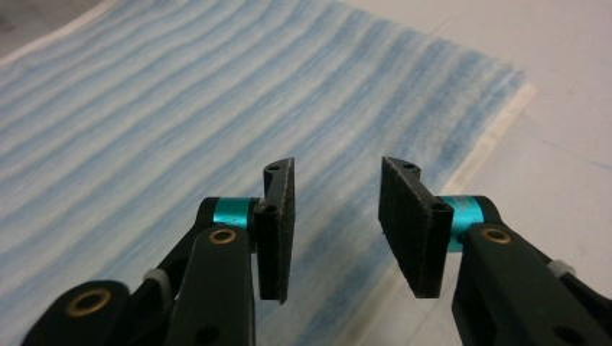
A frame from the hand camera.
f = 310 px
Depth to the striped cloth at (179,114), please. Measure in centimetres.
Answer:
Somewhere near 17.4 centimetres.
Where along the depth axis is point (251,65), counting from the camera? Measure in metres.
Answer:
Maybe 0.193 metres.
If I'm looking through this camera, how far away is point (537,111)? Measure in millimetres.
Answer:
I'd say 162 millimetres.
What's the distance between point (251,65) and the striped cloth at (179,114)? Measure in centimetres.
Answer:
Looks like 5.4 centimetres.
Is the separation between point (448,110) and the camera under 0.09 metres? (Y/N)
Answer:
N
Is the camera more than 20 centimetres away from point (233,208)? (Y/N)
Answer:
N
